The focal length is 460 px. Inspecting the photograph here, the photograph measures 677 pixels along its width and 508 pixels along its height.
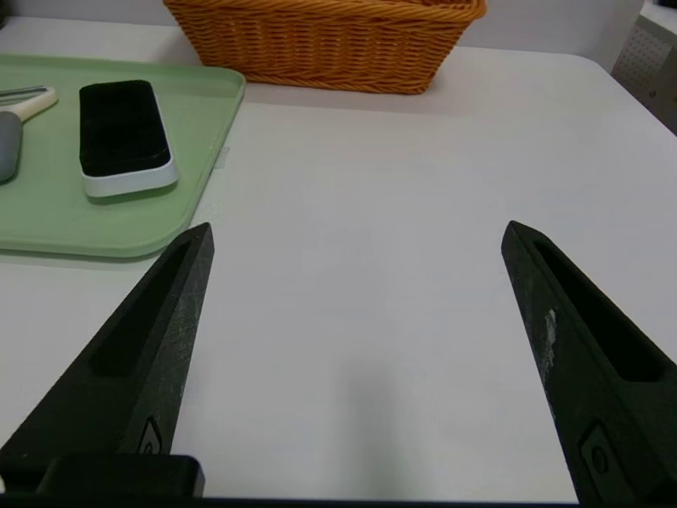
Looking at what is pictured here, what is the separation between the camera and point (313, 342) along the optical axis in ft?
0.739

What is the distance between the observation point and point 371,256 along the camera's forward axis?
27.5 cm

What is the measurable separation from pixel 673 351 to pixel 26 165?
41.6 centimetres

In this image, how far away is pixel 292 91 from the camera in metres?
0.440

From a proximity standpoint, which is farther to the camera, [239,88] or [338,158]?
[239,88]

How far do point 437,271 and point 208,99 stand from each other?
0.878ft

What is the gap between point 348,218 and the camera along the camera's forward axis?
30.0 centimetres

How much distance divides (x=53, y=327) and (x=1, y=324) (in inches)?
1.03

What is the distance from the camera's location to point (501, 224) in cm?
30.8

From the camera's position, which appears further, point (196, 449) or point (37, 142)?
point (37, 142)

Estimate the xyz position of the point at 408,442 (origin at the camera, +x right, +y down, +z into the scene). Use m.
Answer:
(0.029, 0.079, 0.193)

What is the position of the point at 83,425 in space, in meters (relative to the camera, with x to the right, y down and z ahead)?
(-0.036, 0.024, 0.062)

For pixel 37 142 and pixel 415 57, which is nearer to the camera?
pixel 37 142

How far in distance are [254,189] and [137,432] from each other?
26.1 centimetres

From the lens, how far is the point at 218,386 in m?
0.203

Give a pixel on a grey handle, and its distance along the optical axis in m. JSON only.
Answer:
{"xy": [6, 127], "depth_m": 0.312}

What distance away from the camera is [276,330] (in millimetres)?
229

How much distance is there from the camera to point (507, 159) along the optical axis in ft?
1.219
